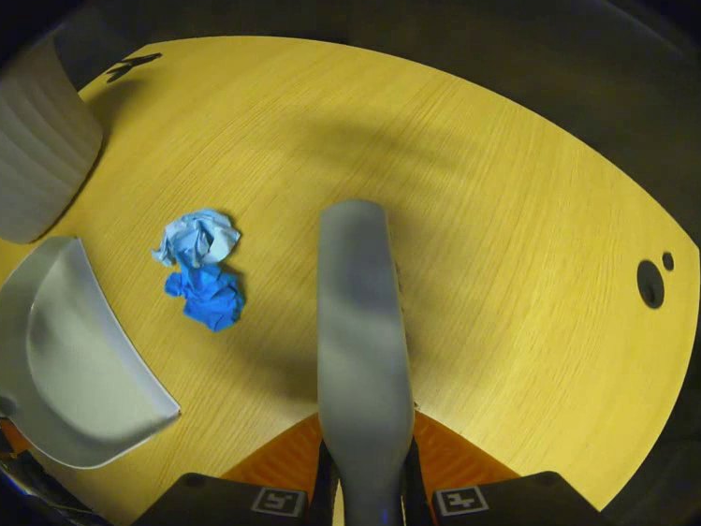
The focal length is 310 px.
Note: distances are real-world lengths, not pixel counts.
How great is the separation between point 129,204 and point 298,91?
0.211m

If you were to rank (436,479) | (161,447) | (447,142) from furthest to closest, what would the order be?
(447,142) > (161,447) > (436,479)

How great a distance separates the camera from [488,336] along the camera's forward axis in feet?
0.611

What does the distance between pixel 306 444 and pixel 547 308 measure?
0.199 m

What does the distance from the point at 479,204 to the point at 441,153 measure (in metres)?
0.061

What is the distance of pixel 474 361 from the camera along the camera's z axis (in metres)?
0.181

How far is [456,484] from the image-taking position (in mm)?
65

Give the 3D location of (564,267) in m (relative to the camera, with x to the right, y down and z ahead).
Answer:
(0.176, 0.000, 0.201)

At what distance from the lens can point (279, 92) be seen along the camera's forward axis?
0.263 meters

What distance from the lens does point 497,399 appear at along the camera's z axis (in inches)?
6.76

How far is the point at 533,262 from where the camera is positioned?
0.202 metres

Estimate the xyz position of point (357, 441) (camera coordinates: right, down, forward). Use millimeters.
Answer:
(2, 71, 88)

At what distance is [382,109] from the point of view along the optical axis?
250mm

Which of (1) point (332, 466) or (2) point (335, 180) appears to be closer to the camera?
(1) point (332, 466)

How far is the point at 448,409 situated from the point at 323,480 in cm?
12.8

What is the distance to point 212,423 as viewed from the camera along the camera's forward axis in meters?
0.169

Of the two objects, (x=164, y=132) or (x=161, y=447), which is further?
(x=164, y=132)
